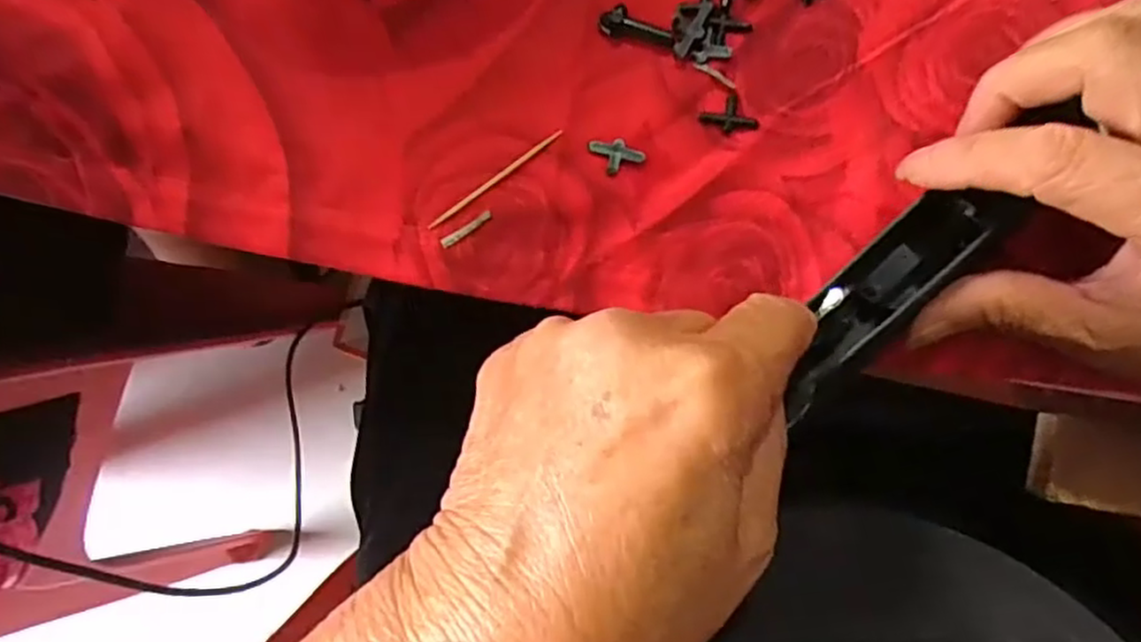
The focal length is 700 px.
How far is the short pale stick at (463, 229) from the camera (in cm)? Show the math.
Edge pixels: (441, 246), (492, 214)
Physical size: about 2.3 cm
Size in the image = sqrt((492 - 441)^2 + (246 - 214)^2) = 60 px
Depth = focal length * physical size / size in the image = 700 * 2.3 / 60 = 26.8 cm
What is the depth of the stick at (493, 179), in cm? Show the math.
Edge pixels: (428, 229), (562, 130)
Physical size: about 6.4 cm
Size in the image = sqrt((562 - 428)^2 + (229 - 130)^2) = 167 px
Depth = focal length * physical size / size in the image = 700 * 6.4 / 167 = 26.8 cm
